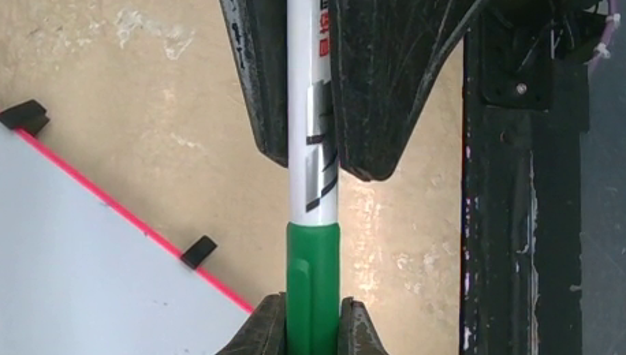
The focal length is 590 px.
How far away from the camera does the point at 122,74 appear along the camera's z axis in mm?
460

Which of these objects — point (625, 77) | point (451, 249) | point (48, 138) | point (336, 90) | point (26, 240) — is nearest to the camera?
point (336, 90)

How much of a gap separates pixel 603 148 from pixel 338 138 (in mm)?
502

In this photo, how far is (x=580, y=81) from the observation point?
542mm

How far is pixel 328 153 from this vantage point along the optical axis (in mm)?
118

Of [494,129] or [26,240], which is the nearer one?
[26,240]

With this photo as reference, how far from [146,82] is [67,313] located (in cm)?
18.9

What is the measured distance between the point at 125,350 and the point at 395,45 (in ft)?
1.02

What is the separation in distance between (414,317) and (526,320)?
0.10 metres

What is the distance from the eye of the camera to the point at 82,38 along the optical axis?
45.9cm

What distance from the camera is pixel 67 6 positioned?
18.15 inches

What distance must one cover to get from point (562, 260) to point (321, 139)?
0.45 meters

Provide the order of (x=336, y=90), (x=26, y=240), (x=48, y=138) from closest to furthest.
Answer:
(x=336, y=90) < (x=26, y=240) < (x=48, y=138)

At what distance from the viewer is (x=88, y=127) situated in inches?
17.55

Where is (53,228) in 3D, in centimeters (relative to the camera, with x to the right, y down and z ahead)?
(-16.4, 3.3, 38.0)

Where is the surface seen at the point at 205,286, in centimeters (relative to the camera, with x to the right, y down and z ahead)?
(-7.4, 7.5, 40.7)

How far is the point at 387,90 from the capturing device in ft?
0.35

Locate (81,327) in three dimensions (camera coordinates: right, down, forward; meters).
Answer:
(-0.138, 0.090, 0.353)

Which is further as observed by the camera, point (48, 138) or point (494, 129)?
point (494, 129)

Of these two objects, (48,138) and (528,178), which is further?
(528,178)

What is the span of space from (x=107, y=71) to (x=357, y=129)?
39.3 centimetres

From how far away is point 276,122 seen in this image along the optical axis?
117mm

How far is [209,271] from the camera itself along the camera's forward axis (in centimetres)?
44.3
